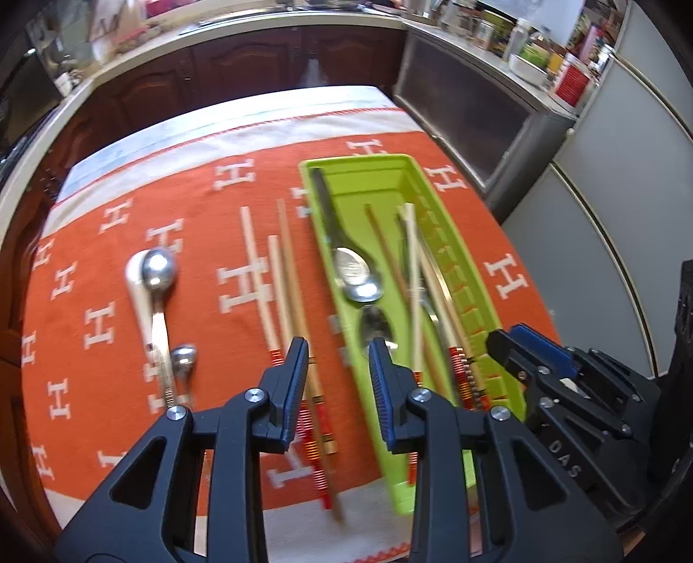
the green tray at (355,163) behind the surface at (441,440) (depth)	196 millimetres
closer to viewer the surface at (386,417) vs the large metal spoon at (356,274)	The surface at (386,417)
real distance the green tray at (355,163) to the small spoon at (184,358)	241 millimetres
